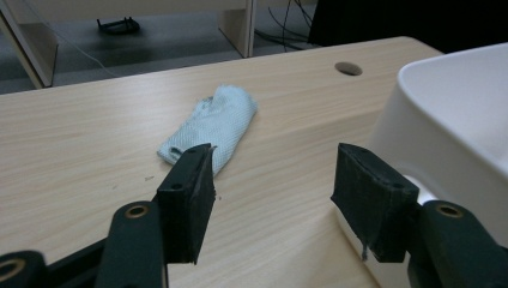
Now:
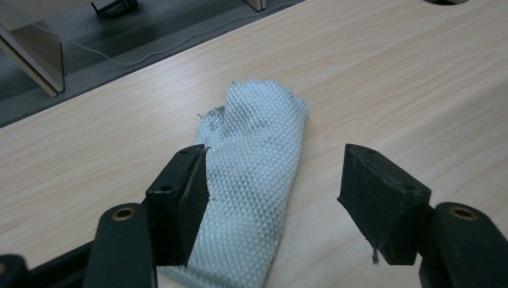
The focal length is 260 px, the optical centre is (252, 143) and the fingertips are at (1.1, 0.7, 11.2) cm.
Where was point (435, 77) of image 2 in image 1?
[328, 106]
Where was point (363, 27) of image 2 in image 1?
[300, 76]
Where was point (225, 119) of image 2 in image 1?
[212, 103]
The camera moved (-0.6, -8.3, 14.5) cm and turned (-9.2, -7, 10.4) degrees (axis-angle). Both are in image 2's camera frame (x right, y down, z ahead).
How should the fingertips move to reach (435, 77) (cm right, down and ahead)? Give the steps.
Same point in image 1: (328, 106)
Lens distortion: small
Without the rotation = (328, 106) rotated by (9.2, 7, -10.4) degrees = (355, 42)
Parallax in x = 355 − 435 = -80 px
Pixels from centre = 355 − 252 = 103 px
Depth = (focal length × move right − pixels from centre × move ahead) ÷ parallax = (260 × (-0.6) − 103 × 14.5) ÷ (-80) = (-156 − 1493.5) ÷ (-80) = -1649.5 ÷ (-80) = 20.6 cm
Right of the camera = (x − centre x) × depth ÷ focal length = (435 − 252) × 20.6 ÷ 260 = 14.5 cm
Down from the camera = (y − centre y) × depth ÷ focal length = (77 − 143) × 20.6 ÷ 260 = -5.2 cm
From the fingertips = (right, down, depth) − fingertips = (14.5, -5.2, 20.6) − (1.1, 0.7, 11.2) = (13.4, -5.9, 9.4) cm
Would closing now pinch that exact spot? no
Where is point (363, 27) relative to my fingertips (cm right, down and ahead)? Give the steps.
Same point in image 1: (300, 76)
Lens distortion: small
Without the rotation = (300, 76) rotated by (9.2, 7, -10.4) degrees = (319, 15)
Parallax in x = 319 − 363 = -44 px
Pixels from centre = 319 − 252 = 67 px
Depth = (focal length × move right − pixels from centre × move ahead) ÷ parallax = (260 × (-0.6) − 67 × 14.5) ÷ (-44) = (-156 − 971.5) ÷ (-44) = -1127.5 ÷ (-44) = 25.6 cm
Right of the camera ≈ 11.1 cm
Down from the camera ≈ -11.6 cm
From the fingertips = (right, down, depth) − fingertips = (11.1, -11.6, 25.6) − (1.1, 0.7, 11.2) = (10.0, -12.3, 14.4) cm
Would closing now pinch that exact spot? no
